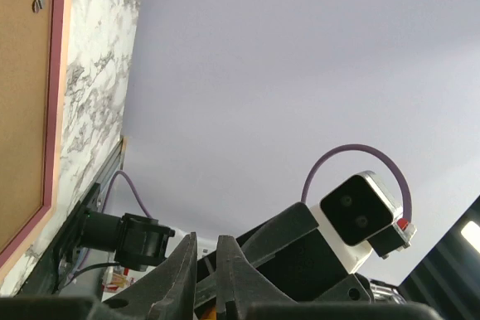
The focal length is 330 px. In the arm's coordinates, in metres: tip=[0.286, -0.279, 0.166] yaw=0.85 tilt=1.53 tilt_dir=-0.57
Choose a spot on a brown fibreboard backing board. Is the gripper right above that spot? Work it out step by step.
Brown fibreboard backing board: at (3, 38)
Going straight down, the gripper lands: left of the picture
Gap right in the picture ≈ 0.023 m
Gap up in the picture ≈ -0.113 m
Picture right, in the arm's axes = (cos(yaw), sin(yaw)) = (cos(0.85), sin(0.85)) = (0.660, 0.751)
Picture up, in the arm's axes = (-sin(yaw), cos(yaw)) = (-0.751, 0.660)
Move = gap right × picture right + gap up × picture up = 0.023 × (0.660, 0.751) + (-0.113) × (-0.751, 0.660) = (0.100, -0.057) m
Target = tip + move = (0.286, -0.279) + (0.100, -0.057) = (0.386, -0.336) m
Length of the move = √(0.100² + (-0.057)²) = 0.115 m
Lined up (within 0.02 m)? 0.115 ≥ 0.02, so no
